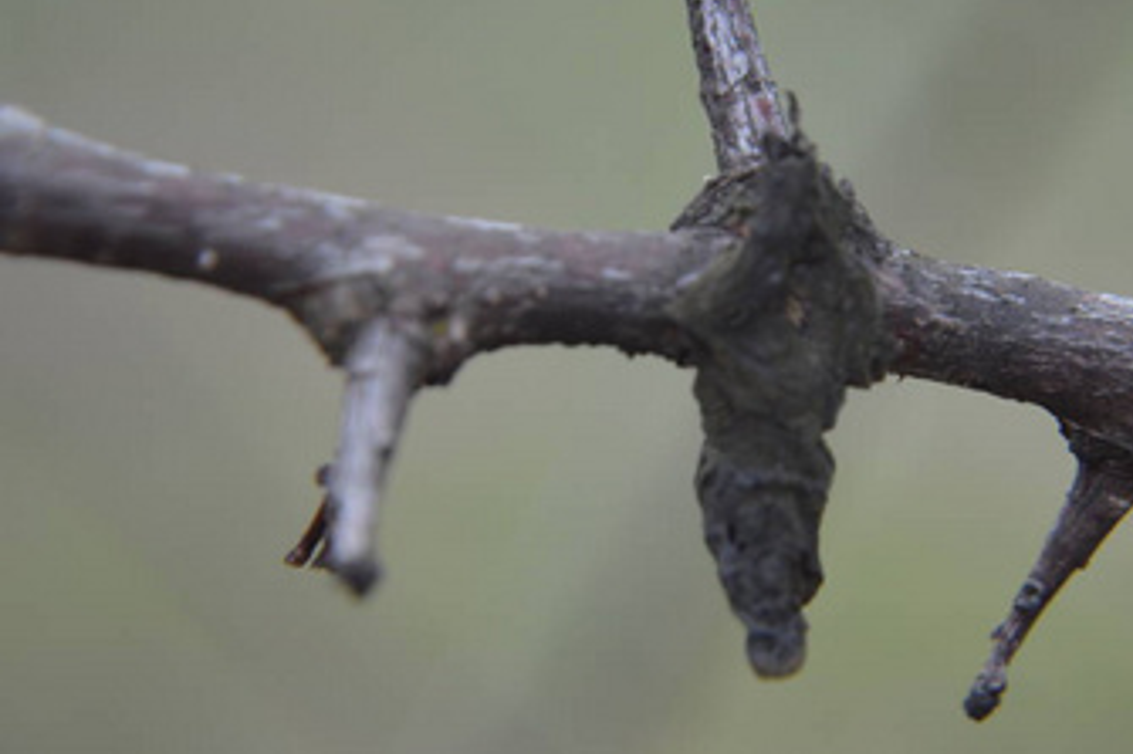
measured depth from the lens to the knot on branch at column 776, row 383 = 0.115 meters
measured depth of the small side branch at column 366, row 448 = 0.098 meters
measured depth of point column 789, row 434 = 0.116 meters
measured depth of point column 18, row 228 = 0.101 meters
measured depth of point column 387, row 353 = 0.105 meters
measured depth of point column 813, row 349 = 0.116 meters
